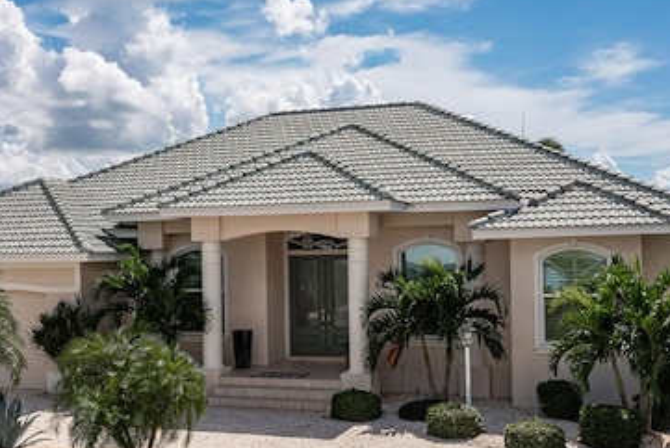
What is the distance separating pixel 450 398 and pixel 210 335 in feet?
17.3

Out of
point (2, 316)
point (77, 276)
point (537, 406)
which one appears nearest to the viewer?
point (2, 316)

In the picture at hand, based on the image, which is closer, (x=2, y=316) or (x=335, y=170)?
(x=2, y=316)

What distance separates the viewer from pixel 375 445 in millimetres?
13788

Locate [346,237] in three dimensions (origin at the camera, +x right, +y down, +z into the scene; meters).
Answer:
(0.22, 0.27, 17.11)

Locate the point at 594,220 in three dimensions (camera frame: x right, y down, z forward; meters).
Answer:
(4.86, -0.06, 15.77)

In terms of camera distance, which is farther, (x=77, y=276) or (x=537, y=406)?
(x=77, y=276)

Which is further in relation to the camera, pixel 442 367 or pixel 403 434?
pixel 442 367

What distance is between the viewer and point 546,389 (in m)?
15.5

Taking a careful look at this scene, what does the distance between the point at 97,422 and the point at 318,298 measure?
9.65 meters

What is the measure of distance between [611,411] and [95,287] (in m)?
11.6

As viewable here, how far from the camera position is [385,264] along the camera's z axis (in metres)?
18.5

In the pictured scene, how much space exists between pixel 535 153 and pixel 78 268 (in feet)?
37.2

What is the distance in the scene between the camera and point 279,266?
2031 centimetres

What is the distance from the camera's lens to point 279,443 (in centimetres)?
1402

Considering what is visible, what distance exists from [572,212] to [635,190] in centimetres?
261

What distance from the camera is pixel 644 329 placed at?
43.2 ft

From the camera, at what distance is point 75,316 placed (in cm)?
1867

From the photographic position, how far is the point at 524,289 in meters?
16.5

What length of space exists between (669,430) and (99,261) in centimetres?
1258

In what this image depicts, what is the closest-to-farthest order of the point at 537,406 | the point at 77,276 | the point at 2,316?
the point at 2,316, the point at 537,406, the point at 77,276

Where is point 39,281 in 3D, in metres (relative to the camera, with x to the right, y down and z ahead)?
(-7.11, 1.38, 19.56)

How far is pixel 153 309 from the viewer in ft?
59.4
